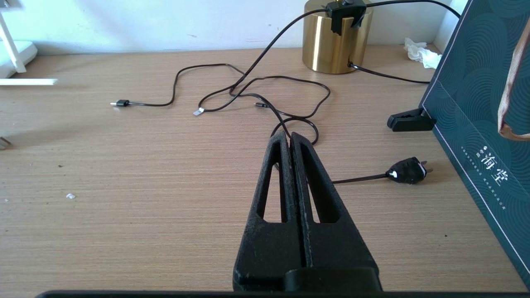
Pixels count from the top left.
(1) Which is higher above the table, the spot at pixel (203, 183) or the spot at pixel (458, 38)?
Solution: The spot at pixel (458, 38).
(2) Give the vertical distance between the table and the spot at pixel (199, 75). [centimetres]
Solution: Approximately 0.0 cm.
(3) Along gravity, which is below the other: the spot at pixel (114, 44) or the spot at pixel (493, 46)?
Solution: The spot at pixel (114, 44).
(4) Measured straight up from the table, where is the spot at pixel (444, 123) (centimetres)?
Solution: Approximately 2.3 cm.
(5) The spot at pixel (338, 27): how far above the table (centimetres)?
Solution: Approximately 9.1 cm.
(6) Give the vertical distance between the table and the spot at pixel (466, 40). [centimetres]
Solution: Approximately 12.5 cm.
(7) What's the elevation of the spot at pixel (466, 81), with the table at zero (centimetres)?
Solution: Approximately 8.9 cm.
